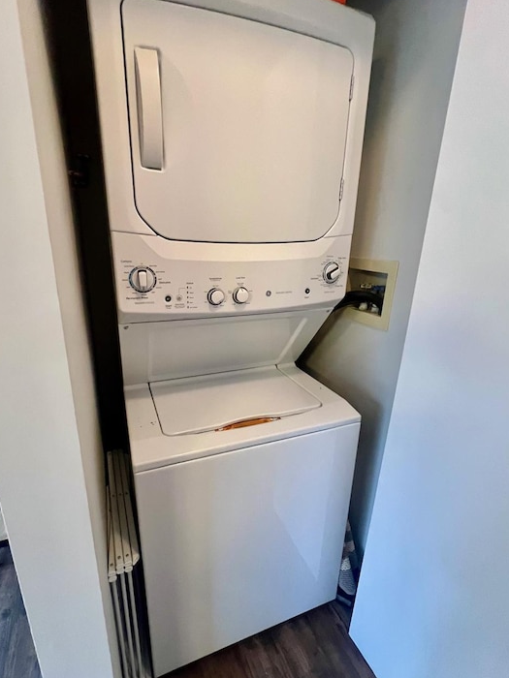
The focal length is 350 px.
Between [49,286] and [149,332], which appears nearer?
[49,286]

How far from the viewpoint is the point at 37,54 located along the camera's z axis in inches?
22.9

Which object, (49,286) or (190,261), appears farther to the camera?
(190,261)

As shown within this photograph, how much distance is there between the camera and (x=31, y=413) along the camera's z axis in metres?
0.55

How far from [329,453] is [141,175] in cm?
97

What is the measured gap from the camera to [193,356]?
123 cm

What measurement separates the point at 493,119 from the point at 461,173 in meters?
0.11

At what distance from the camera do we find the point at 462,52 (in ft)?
2.58

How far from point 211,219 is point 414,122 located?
702 millimetres

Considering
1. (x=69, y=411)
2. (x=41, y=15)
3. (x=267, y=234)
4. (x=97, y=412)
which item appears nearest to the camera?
(x=69, y=411)

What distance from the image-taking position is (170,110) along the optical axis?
82cm

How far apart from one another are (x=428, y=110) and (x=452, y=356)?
728 mm

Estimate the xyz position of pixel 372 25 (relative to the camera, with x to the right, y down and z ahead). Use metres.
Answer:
(0.32, -0.86, 0.99)

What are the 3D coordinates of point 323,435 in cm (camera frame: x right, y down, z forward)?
(21, 30, 111)

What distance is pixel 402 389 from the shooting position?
3.32ft

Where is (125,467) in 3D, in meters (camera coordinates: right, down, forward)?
(-0.48, 0.48, 1.28)

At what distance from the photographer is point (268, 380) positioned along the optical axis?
4.41ft

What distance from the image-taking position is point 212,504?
1010mm

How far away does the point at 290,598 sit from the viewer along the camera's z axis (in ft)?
4.31

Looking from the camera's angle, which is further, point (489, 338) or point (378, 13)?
point (378, 13)

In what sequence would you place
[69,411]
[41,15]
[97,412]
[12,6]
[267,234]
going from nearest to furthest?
1. [12,6]
2. [69,411]
3. [41,15]
4. [267,234]
5. [97,412]

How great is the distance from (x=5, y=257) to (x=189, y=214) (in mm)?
517

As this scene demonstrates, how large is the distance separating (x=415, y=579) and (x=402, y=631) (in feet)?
0.70
